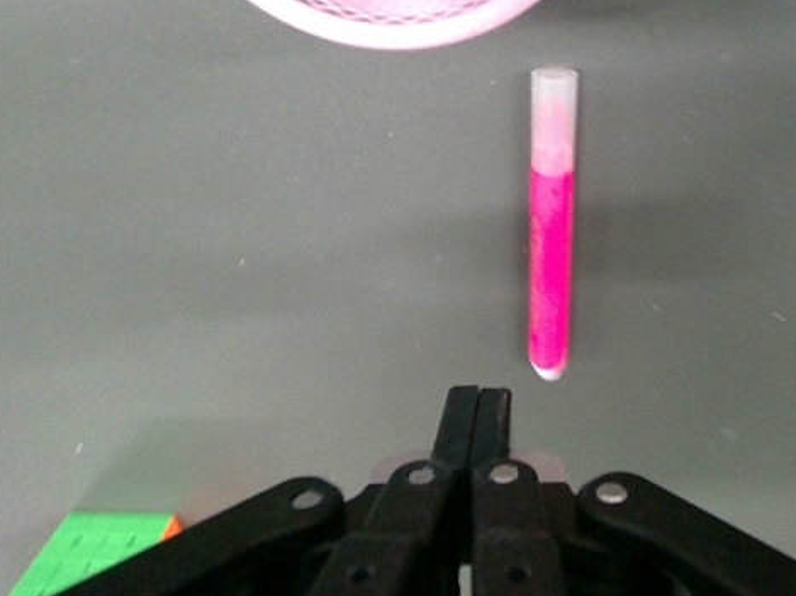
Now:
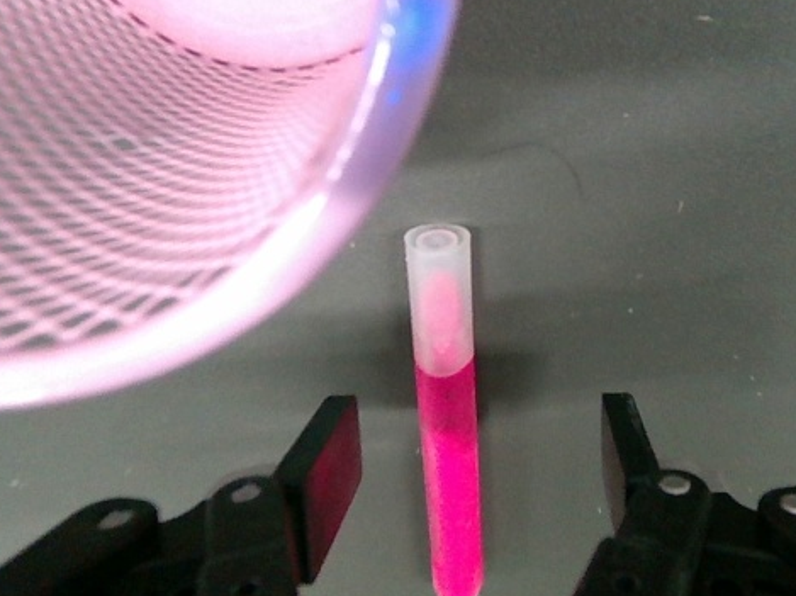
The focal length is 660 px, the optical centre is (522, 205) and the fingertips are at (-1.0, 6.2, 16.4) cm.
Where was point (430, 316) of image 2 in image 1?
[546, 128]
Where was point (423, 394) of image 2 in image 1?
[535, 191]
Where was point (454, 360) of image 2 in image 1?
[560, 163]
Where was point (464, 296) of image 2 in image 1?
[570, 117]
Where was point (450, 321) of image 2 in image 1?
[560, 134]
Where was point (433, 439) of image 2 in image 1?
[541, 226]
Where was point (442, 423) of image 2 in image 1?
[548, 214]
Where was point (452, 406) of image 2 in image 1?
[556, 201]
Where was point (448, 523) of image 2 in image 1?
[546, 297]
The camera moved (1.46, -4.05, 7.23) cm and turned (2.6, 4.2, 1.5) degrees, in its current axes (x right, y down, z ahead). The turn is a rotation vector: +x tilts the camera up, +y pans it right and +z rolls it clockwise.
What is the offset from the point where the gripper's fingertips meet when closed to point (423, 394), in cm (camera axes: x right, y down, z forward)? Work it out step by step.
Same point in image 1: (535, 191)
Lens distortion: small
With the camera's turn undone = (535, 191) rotated by (-2.6, -4.2, -1.5) degrees = (487, 221)
Shift in y = 221 - 394 = -173 px
Pixels from centre = 221 - 205 = 16 px
Depth = (focal length * move down - pixels from centre * move ahead) / shift = (660 * (-4.05) - 16 * 7.23) / (-173) = (-2673 - 115.68) / (-173) = -2788.68 / (-173) = 16.1 cm
Right of the camera = (x - centre x) * depth / focal length = (423 - 522) * 16.1 / 660 = -2.4 cm
Down from the camera = (y - centre y) * depth / focal length = (394 - 205) * 16.1 / 660 = 4.6 cm
From the fingertips = (right, down, depth) - fingertips = (-2.4, 4.6, 16.1) - (-1.0, 6.2, 16.4) = (-1.4, -1.6, -0.3) cm
Between the fingers? maybe
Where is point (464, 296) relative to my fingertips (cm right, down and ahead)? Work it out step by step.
Same point in image 1: (570, 117)
Lens distortion: small
With the camera's turn undone = (570, 117) rotated by (-2.6, -4.2, -1.5) degrees = (520, 147)
Shift in y = 147 - 296 = -149 px
Pixels from centre = 147 - 205 = -58 px
Depth = (focal length * move down - pixels from centre * move ahead) / shift = (660 * (-4.05) - (-58) * 7.23) / (-149) = (-2673 - (-419.34)) / (-149) = -2253.66 / (-149) = 15.1 cm
Right of the camera = (x - centre x) * depth / focal length = (464 - 522) * 15.1 / 660 = -1.3 cm
Down from the camera = (y - centre y) * depth / focal length = (296 - 205) * 15.1 / 660 = 2.1 cm
From the fingertips = (right, down, depth) - fingertips = (-1.3, 2.1, 15.1) - (-1.0, 6.2, 16.4) = (-0.3, -4.1, -1.3) cm
Between the fingers? no
